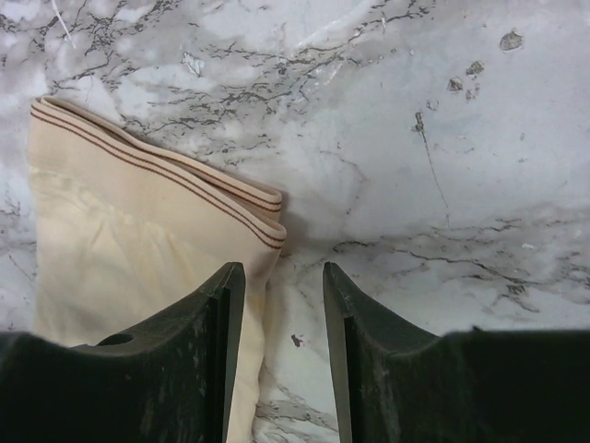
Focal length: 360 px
**Question:** How far in front of the end effector tip, along its axis, is the cloth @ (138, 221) in inches? Leave out the unit.
**Answer:** 1.7

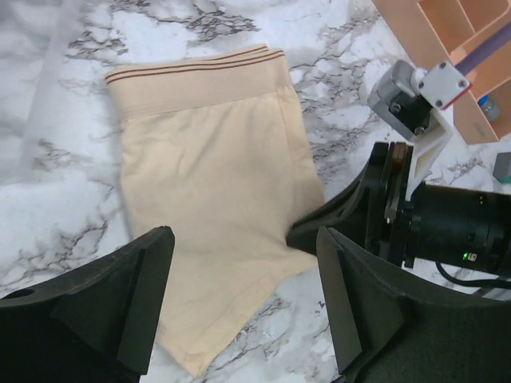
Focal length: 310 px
**Question:** How far in front of the end effector tip, along its axis, is the cloth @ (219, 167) in inches? Leave out the unit.
**Answer:** 4.4

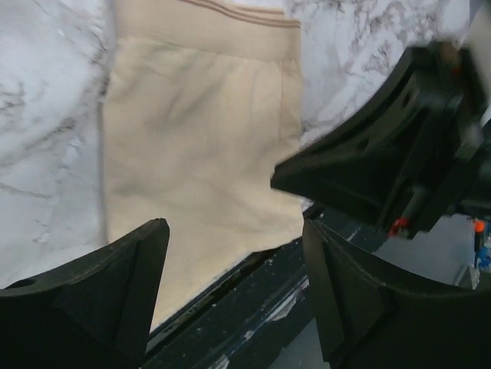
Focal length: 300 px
**Question:** How far in front of the end effector tip, along its axis, is the cloth @ (202, 107) in inches? Leave out the unit.
**Answer:** 4.8

